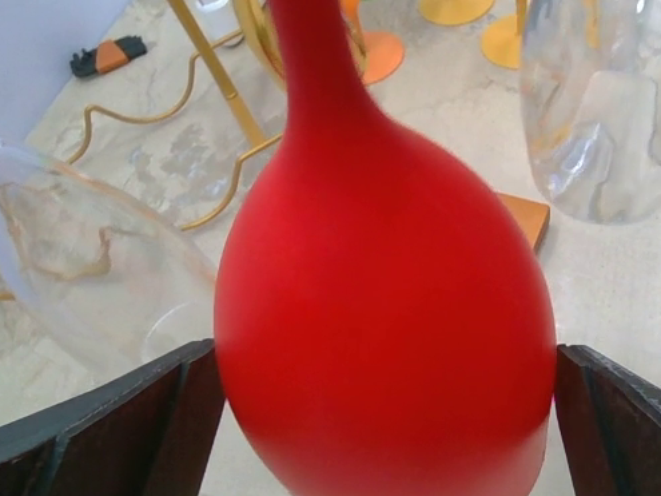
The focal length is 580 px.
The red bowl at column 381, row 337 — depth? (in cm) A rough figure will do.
about 10 centimetres
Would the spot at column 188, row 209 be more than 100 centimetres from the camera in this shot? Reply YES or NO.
NO
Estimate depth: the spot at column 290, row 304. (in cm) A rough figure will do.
about 10 centimetres
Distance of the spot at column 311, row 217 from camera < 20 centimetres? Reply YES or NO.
YES
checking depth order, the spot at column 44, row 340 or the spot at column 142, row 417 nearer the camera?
the spot at column 142, row 417
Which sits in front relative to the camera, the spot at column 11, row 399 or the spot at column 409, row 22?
the spot at column 11, row 399
